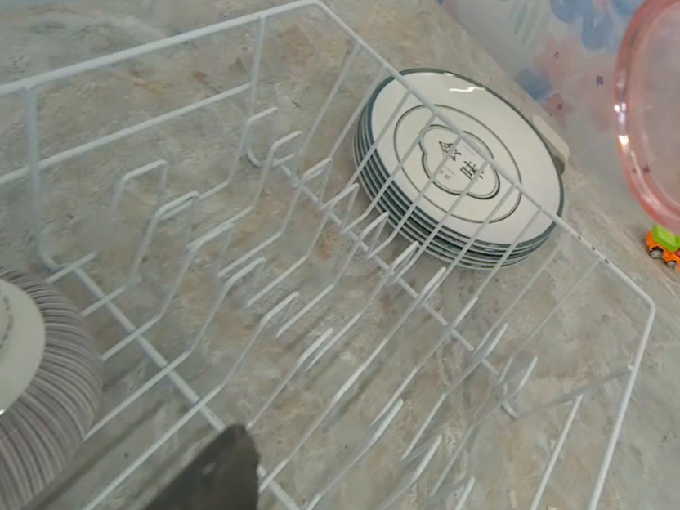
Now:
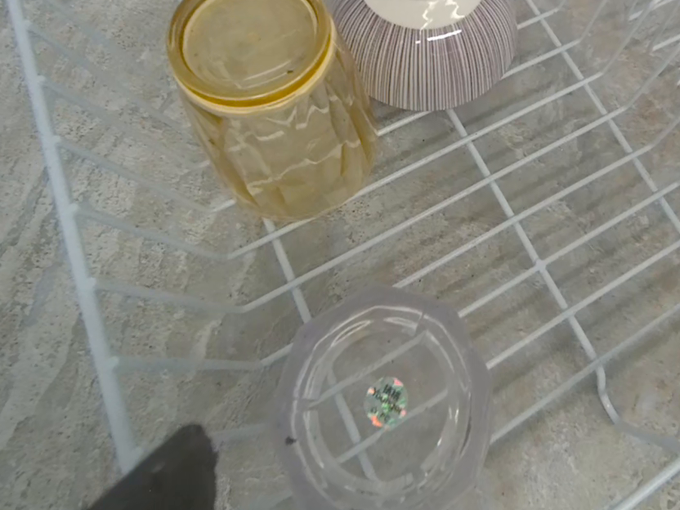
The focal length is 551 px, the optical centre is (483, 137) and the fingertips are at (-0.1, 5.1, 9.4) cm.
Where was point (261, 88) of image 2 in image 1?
out of view
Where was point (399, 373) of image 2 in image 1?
out of view
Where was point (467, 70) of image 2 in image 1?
[19, 465]
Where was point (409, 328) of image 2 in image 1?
out of view
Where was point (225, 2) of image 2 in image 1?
out of view
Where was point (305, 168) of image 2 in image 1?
out of view
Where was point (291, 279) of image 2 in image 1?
out of view
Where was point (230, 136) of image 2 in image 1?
out of view
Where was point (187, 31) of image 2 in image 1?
out of view
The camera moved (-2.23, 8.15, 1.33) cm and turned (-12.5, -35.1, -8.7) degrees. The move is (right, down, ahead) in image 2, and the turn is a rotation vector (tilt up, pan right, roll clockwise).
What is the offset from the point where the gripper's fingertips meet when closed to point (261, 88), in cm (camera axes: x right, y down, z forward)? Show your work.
In image 1: out of view, so can't triangulate
Depth by eye ≈ 20.7 cm
Right of the camera = (x − centre x) × depth ÷ focal length = (261 − 483) × 20.7 ÷ 551 = -8.3 cm
Down from the camera = (y − centre y) × depth ÷ focal length = (88 − 137) × 20.7 ÷ 551 = -1.8 cm
From the fingertips = (right, down, depth) − fingertips = (-8.3, -1.8, 20.7) − (-0.1, 5.1, 9.4) = (-8.2, -6.9, 11.3) cm
Between the fingers? no
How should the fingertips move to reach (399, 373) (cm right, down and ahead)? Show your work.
In image 1: out of view, so can't triangulate
Depth by eye ≈ 17.6 cm
Right of the camera ≈ -2.7 cm
Down from the camera ≈ 7.0 cm
From the fingertips = (right, down, depth) − fingertips = (-2.7, 7.0, 17.6) − (-0.1, 5.1, 9.4) = (-2.6, 1.9, 8.2) cm
Between the fingers? no
